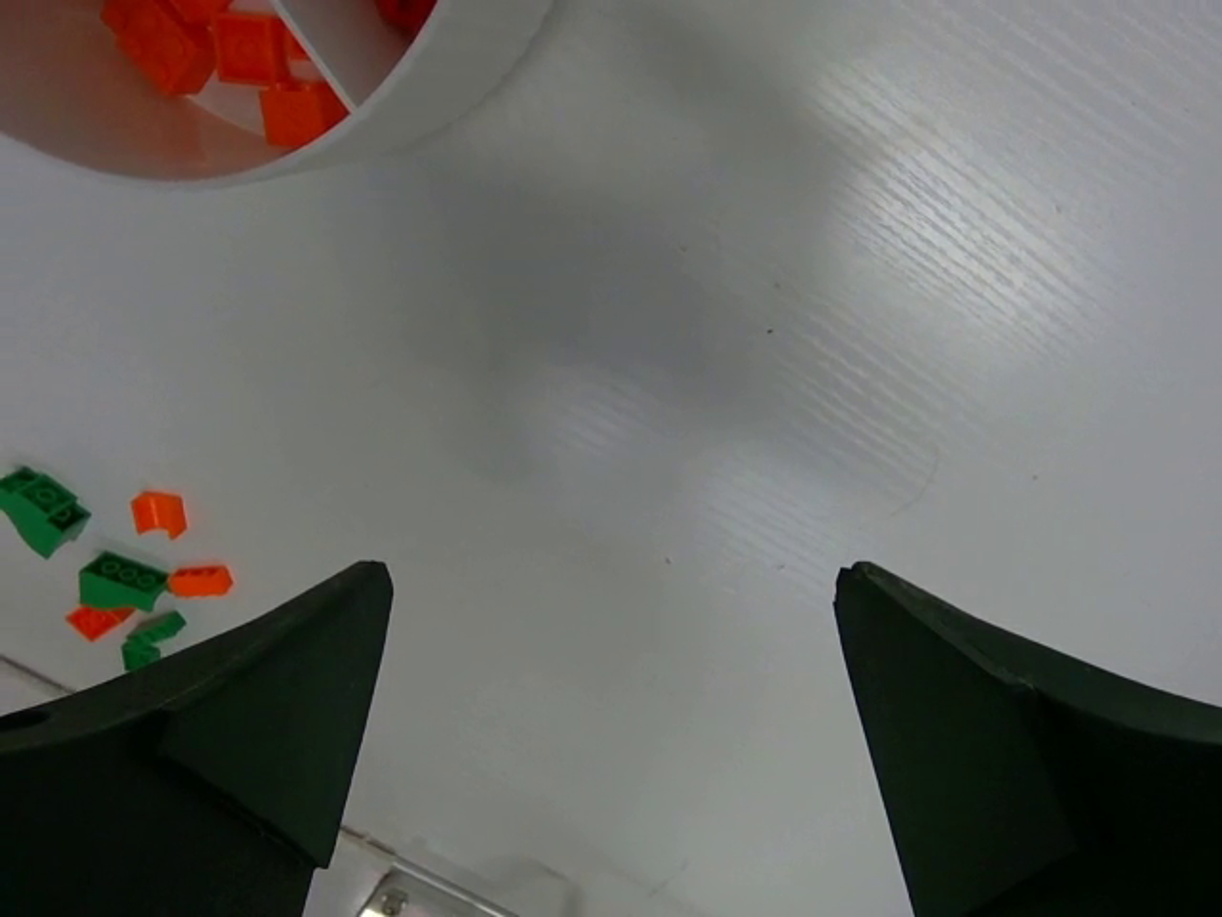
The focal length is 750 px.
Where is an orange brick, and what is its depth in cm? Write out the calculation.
Location: (252, 56)
Edges: (216, 51), (285, 45)
Apparent size = √((285 − 216)² + (51 − 45)²) = 69 px
True size ≈ 1.8 cm
Depth = focal length × true size / apparent size = 750 × 1.8 / 69 = 19.6 cm
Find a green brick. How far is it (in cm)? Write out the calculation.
Location: (117, 581)
Edges: (121, 606), (124, 559)
Apparent size = √((124 − 121)² + (606 − 559)²) = 47 px
True size ≈ 2.1 cm
Depth = focal length × true size / apparent size = 750 × 2.1 / 47 = 33.5 cm
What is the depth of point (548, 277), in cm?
23.8
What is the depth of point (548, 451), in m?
0.267
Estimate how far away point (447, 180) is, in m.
0.229
